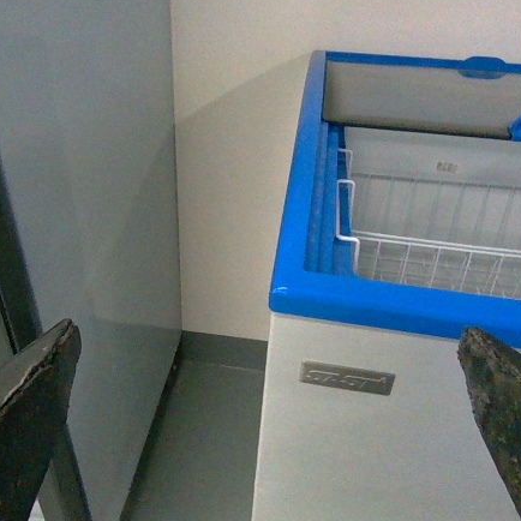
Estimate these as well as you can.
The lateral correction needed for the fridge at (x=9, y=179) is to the left.
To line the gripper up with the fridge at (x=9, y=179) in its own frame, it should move 18.9 cm to the left and 8.5 cm down.
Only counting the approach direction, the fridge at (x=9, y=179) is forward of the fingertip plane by 29.1 cm.
